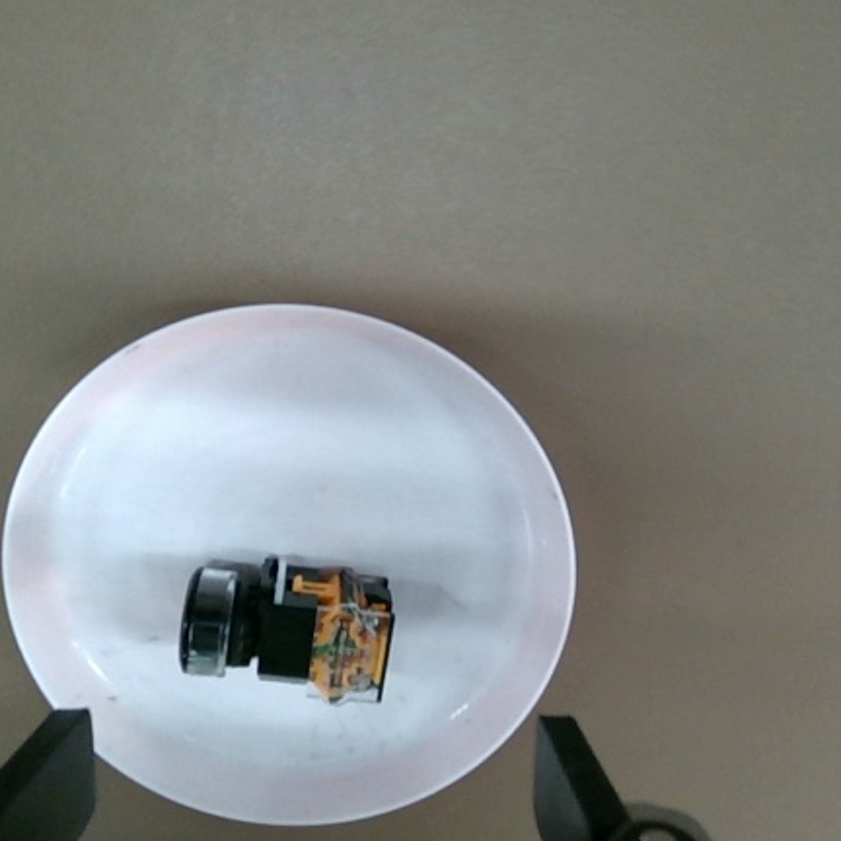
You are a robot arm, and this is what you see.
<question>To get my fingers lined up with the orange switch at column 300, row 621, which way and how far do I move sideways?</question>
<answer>Left: 1.0 cm</answer>
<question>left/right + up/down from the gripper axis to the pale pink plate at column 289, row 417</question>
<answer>Left: 1.5 cm, up: 6.3 cm</answer>
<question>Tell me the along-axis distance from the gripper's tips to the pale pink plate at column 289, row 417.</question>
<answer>9.2 cm</answer>
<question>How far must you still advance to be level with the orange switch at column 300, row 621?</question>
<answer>7.4 cm</answer>
